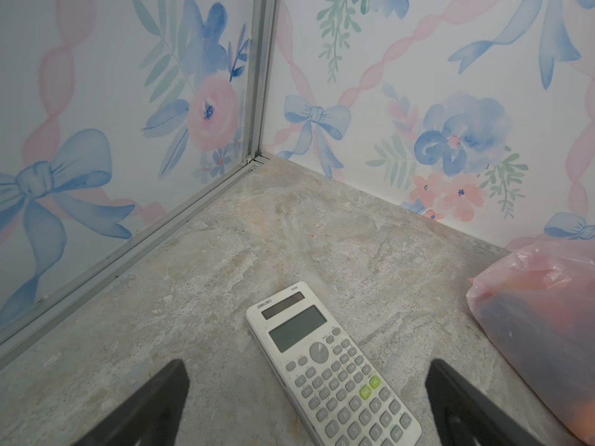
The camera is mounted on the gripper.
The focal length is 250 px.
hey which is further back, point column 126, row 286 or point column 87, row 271 Point column 87, row 271.
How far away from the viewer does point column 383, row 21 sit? 16.3 in.
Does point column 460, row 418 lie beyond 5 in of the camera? No.
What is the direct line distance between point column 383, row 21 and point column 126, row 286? 20.1 in.
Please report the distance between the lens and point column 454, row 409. 2.9 in.
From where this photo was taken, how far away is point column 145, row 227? 15.1 in.
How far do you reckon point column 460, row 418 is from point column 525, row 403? 11.5 in.
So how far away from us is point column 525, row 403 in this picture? 9.8 in.
